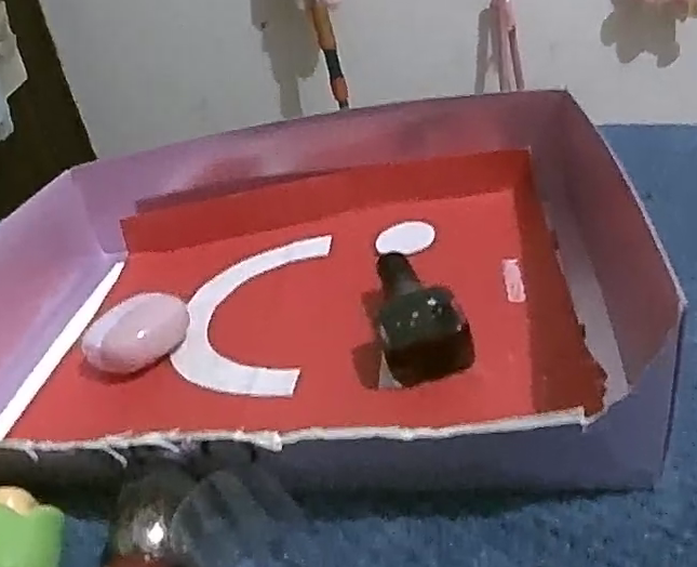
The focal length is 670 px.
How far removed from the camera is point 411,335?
0.252 metres

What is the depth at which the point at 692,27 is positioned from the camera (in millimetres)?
1312

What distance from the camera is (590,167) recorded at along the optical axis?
0.296 metres

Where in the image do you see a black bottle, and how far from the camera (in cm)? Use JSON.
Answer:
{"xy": [421, 331], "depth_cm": 25.1}

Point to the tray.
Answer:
(648, 337)

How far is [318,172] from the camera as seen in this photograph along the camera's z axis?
0.391 meters

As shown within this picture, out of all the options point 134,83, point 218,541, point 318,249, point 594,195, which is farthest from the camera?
point 134,83

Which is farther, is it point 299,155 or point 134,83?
point 134,83

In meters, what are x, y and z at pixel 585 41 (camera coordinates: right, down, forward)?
(0.543, -0.566, 1.382)

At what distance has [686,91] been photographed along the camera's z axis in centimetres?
138.9

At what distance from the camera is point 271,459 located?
0.197 m

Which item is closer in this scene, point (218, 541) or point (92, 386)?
point (218, 541)

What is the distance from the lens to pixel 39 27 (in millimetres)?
1455

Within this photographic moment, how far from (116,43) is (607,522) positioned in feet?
5.344

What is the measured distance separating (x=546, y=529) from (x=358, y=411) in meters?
0.089

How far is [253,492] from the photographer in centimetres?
19.2

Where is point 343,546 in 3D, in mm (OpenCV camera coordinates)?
(-1, 82, 196)

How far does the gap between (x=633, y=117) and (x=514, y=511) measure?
1481mm

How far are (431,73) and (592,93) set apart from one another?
37.7 cm
